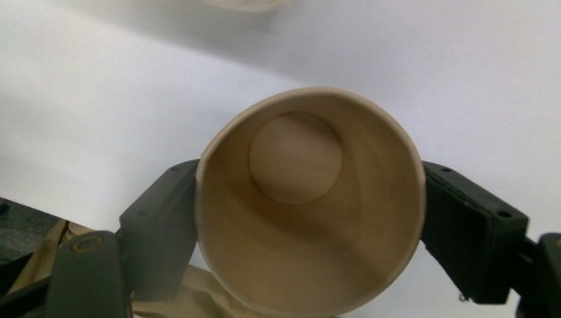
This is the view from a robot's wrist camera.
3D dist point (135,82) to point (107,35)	4 cm.
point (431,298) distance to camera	28 cm.
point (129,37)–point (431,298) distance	37 cm.
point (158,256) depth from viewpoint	6 cm.
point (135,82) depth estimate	25 cm.
